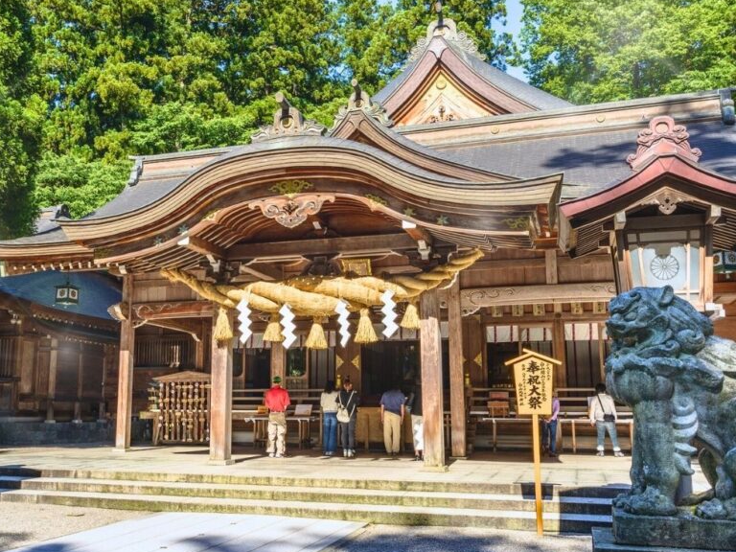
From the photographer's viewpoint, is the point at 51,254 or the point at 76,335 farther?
the point at 76,335

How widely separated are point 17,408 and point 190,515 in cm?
1075

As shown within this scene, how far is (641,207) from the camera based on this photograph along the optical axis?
7563 mm

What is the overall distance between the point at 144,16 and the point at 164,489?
27.5 metres

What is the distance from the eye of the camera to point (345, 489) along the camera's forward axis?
8223 millimetres

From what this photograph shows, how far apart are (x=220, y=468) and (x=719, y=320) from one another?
8.92m

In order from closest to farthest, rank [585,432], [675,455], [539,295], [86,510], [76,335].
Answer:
[675,455], [86,510], [539,295], [585,432], [76,335]

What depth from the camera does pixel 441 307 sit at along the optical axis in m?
11.9

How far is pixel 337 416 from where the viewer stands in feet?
39.3

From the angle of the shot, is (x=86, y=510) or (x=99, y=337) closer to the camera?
(x=86, y=510)

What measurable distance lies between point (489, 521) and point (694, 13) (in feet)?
87.3

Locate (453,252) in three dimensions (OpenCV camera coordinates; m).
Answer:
(1.21, -0.33, 9.64)

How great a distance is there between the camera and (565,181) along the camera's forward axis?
10.4 metres

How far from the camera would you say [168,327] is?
15476 mm

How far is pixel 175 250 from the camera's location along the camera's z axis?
985cm

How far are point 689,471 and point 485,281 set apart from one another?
6882mm

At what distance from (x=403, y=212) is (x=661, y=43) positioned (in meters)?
23.1

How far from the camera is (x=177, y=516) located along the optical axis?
7782 millimetres

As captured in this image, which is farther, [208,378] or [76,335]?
[76,335]

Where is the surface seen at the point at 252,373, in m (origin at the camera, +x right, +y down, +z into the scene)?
(-2.76, 2.32, 16.03)

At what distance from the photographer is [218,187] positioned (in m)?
8.98

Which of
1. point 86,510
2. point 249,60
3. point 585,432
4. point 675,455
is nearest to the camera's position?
point 675,455

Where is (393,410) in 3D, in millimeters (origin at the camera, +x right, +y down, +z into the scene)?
(445, 2391, 12077)
